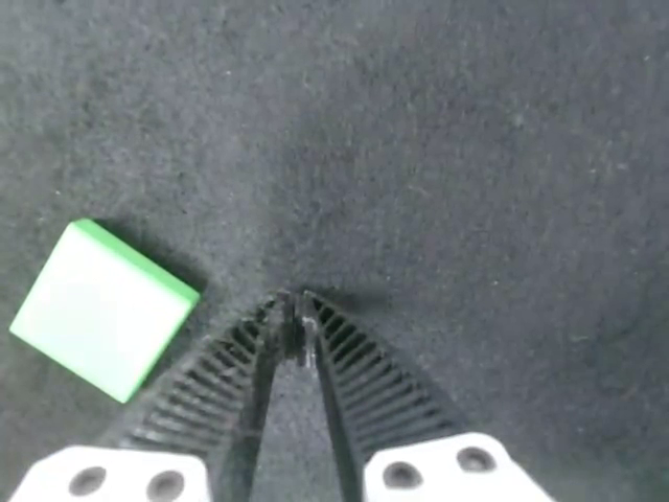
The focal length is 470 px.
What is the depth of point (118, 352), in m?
0.12
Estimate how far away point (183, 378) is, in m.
0.09
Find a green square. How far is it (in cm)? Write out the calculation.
Location: (105, 310)
Opposite edges: (41, 269), (163, 351)
Apparent size = √((163 − 41)² + (351 − 269)²) = 147 px
Real size ≈ 3.6 cm
Distance from the camera = focal length × real size ÷ apparent size = 470 × 3.6 ÷ 147 = 11.5 cm
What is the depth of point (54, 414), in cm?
13.7
